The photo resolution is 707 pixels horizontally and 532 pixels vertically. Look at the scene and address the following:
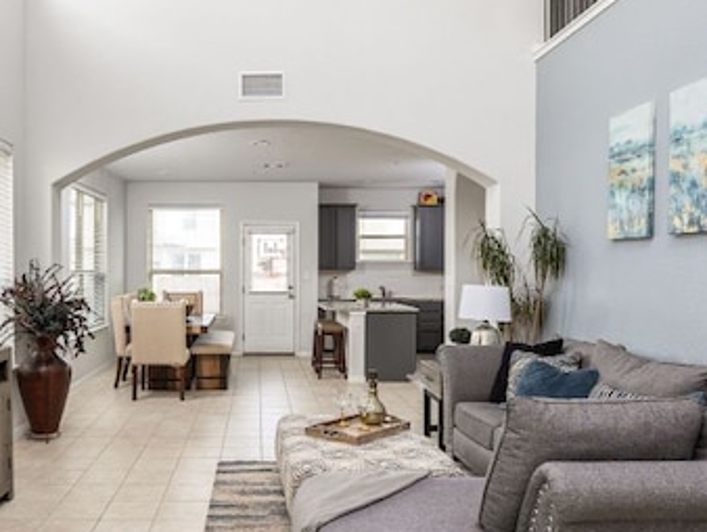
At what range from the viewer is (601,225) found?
4.78 metres

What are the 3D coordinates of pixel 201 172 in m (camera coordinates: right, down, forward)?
(-2.09, -1.27, 10.12)

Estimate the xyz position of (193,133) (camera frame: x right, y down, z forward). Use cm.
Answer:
(-127, -105, 583)

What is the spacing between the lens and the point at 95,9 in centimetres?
559

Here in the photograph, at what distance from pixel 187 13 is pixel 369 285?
6.62 m

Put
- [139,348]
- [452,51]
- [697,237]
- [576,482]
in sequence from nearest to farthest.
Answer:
[576,482]
[697,237]
[452,51]
[139,348]

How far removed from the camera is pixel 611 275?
4.63m

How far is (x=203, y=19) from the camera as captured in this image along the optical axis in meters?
5.65

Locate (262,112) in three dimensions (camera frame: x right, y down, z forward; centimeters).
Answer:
(-71, -118, 572)

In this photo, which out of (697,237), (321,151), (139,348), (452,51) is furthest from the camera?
(321,151)

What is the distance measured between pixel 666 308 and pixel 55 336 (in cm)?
384

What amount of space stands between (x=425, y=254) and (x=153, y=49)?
671 centimetres

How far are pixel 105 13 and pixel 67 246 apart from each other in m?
3.03

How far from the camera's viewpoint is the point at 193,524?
3.65 meters

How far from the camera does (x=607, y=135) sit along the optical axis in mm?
4656

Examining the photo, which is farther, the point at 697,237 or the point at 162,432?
the point at 162,432

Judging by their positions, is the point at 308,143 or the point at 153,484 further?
the point at 308,143

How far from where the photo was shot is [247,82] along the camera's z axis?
5713mm

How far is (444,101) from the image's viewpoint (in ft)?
19.2

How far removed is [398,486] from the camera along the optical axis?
276cm

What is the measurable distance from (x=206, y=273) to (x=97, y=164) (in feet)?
17.3

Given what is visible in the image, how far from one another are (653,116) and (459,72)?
204 cm
